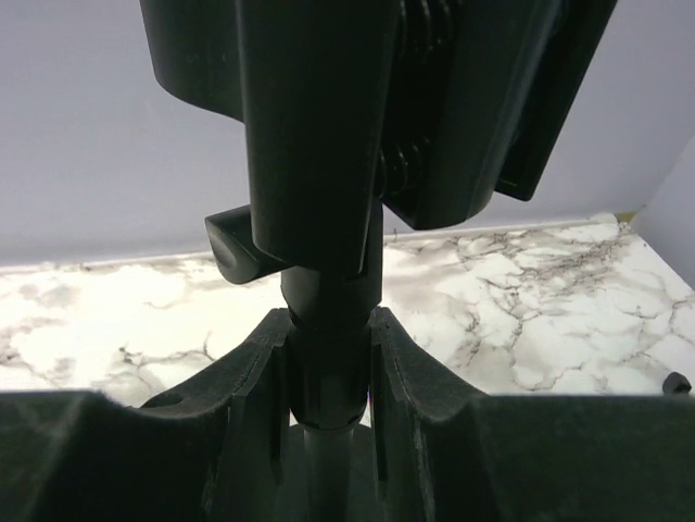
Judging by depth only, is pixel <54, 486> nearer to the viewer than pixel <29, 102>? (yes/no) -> yes
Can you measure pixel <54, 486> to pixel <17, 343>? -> 12.3 inches
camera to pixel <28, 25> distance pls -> 8.8 inches
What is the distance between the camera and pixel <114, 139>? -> 10.9 inches
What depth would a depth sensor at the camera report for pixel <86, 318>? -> 11.5 inches
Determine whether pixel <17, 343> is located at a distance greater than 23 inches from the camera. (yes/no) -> no
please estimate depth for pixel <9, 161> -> 10.7 inches
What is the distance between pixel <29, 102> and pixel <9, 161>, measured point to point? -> 1.9 inches
